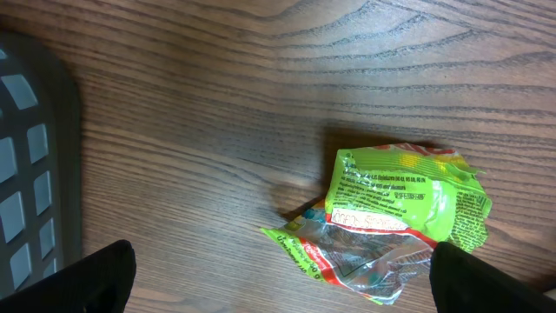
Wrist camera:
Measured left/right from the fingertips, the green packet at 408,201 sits eight centimetres to the right.
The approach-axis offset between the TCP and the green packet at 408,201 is six centimetres.
